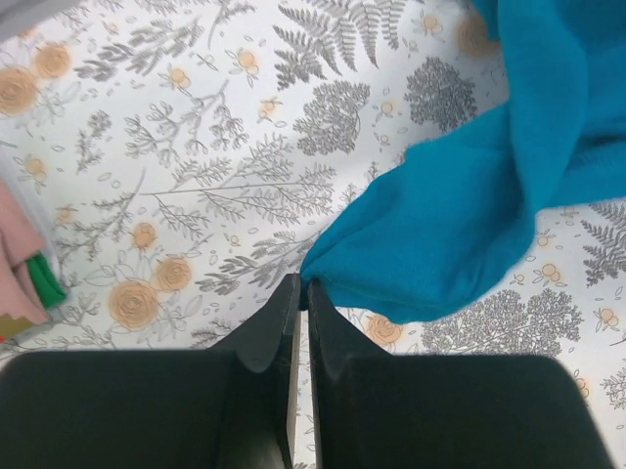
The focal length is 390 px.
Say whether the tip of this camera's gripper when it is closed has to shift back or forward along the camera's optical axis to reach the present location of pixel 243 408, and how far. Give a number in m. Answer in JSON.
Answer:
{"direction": "back", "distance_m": 0.109}

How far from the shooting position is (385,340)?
30.9cm

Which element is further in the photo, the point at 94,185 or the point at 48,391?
the point at 94,185

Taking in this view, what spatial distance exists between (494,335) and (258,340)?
11.18 inches

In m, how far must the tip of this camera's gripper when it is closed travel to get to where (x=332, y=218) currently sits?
0.165

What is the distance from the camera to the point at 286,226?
310mm

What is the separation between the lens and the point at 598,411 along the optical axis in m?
0.308

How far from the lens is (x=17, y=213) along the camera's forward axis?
27.2 cm

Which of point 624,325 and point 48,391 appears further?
point 624,325

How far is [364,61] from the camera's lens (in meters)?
0.313

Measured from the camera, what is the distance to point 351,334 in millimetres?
88

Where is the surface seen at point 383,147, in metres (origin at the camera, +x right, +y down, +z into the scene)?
(0.064, -0.074, 0.312)

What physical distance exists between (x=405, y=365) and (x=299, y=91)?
309 mm

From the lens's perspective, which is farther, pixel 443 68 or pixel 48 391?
pixel 443 68

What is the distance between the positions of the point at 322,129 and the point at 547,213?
197 millimetres

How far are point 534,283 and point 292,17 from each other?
295 millimetres

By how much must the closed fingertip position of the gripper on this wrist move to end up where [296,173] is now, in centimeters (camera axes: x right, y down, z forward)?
(-0.5, -7.0, 16.2)

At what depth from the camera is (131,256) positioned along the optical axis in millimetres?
310

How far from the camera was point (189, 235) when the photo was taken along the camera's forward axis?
310mm

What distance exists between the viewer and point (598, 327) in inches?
12.17

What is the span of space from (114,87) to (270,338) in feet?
1.013

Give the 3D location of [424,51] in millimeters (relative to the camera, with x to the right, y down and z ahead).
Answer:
(99, -154, 314)

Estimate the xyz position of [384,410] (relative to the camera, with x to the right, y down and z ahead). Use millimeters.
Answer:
(6, 14, 30)

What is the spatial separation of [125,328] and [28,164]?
157 millimetres

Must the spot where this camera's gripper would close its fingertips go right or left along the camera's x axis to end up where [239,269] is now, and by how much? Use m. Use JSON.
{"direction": "left", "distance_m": 0.052}
